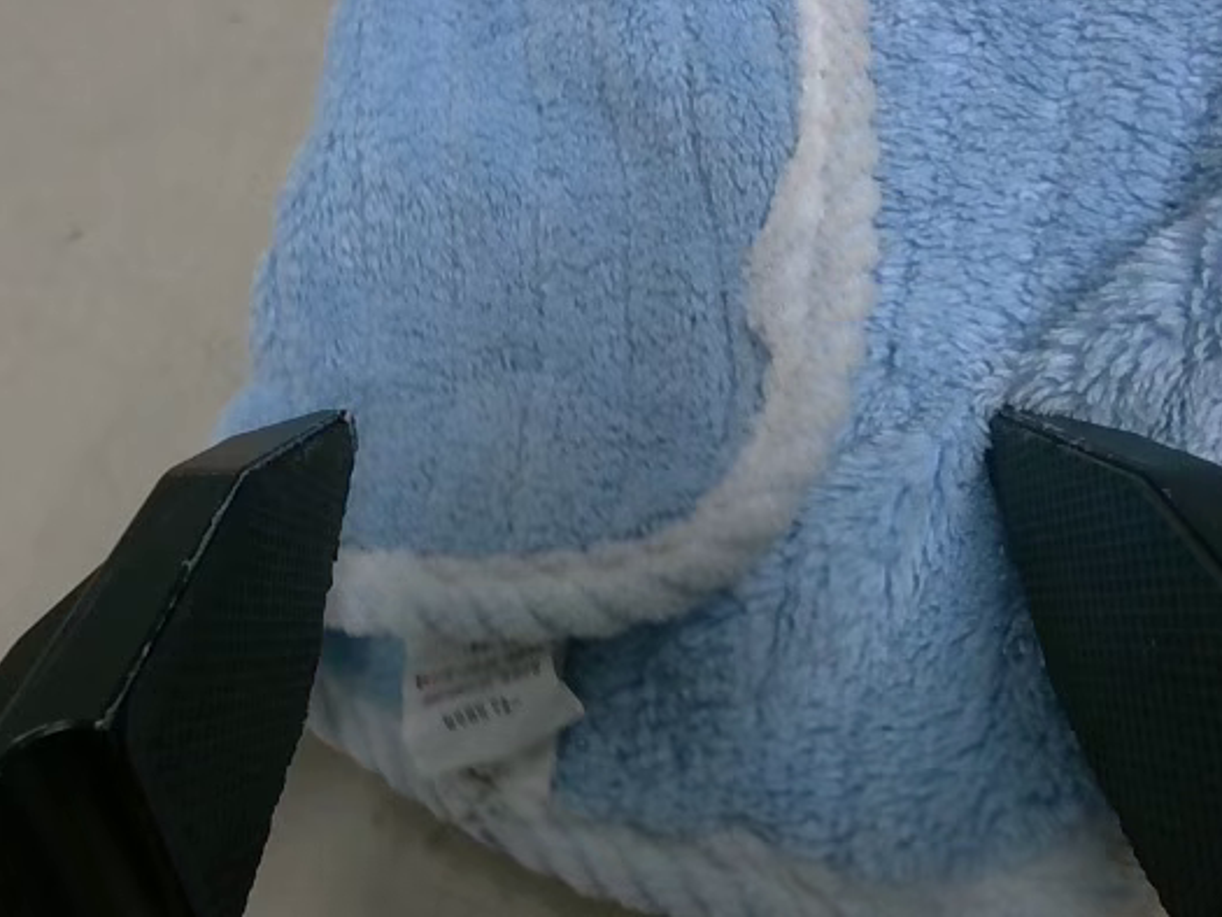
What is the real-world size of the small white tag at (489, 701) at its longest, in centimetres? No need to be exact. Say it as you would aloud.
two centimetres
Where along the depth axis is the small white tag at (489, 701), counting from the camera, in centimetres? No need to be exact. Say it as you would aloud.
nine centimetres
